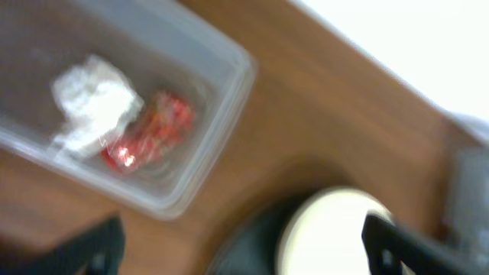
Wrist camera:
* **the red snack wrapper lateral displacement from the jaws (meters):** 0.102 to the left
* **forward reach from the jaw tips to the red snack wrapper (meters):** 0.198
